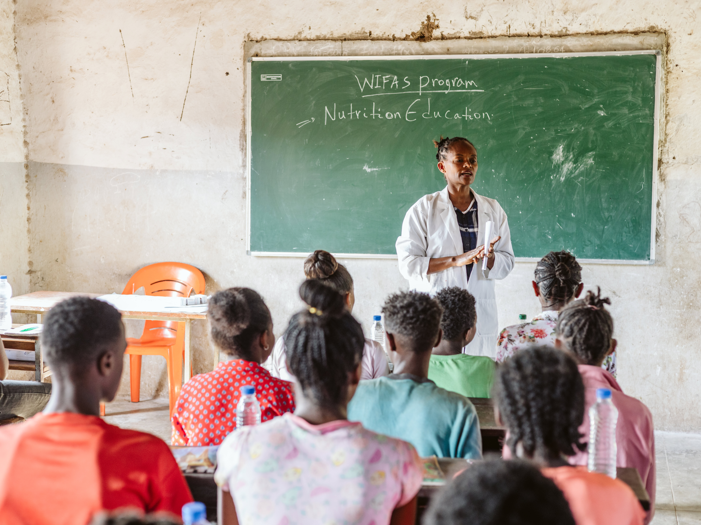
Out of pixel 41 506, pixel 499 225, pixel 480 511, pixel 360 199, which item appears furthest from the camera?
pixel 360 199

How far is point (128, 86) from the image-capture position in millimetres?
4312

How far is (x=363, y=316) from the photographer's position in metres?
4.20

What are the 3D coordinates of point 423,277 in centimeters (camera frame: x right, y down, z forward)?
(38, 8, 335)

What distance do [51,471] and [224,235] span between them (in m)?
3.30

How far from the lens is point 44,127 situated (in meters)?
4.42

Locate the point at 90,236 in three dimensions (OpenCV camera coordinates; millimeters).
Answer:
(-1840, -185, 4475)

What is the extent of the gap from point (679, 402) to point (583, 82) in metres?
2.03

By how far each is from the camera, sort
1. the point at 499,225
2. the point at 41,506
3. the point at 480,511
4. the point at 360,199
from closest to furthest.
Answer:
1. the point at 480,511
2. the point at 41,506
3. the point at 499,225
4. the point at 360,199

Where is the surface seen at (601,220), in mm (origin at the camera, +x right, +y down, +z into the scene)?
(1523, -257, 3894)

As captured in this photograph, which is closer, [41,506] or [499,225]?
[41,506]

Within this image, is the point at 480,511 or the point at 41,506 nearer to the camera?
the point at 480,511

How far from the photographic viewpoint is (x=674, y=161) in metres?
3.80

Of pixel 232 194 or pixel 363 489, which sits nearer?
pixel 363 489

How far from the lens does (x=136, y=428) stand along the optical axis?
391cm

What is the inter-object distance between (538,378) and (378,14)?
3.36 metres

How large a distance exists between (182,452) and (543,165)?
309 centimetres

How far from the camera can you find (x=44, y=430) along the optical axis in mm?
1123

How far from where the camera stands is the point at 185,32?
13.8ft

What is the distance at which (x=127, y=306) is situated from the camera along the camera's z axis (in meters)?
3.72

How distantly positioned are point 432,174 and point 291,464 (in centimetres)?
314

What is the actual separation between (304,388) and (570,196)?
311 centimetres

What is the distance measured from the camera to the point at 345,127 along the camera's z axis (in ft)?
13.5
